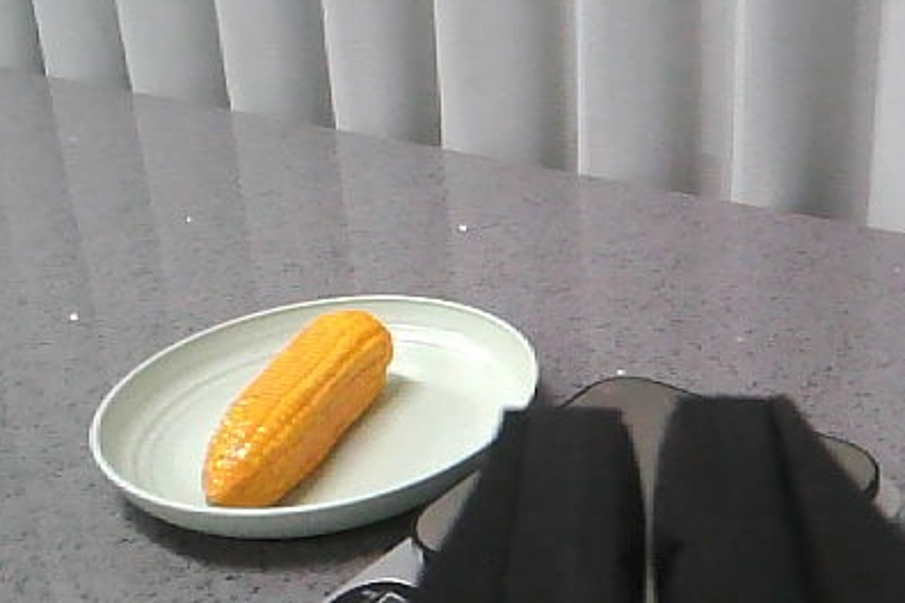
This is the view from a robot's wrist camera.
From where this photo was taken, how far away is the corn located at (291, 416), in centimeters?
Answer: approximately 48.1 cm
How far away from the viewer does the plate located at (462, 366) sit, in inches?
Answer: approximately 22.6 in
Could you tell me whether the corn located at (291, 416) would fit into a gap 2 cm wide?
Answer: no
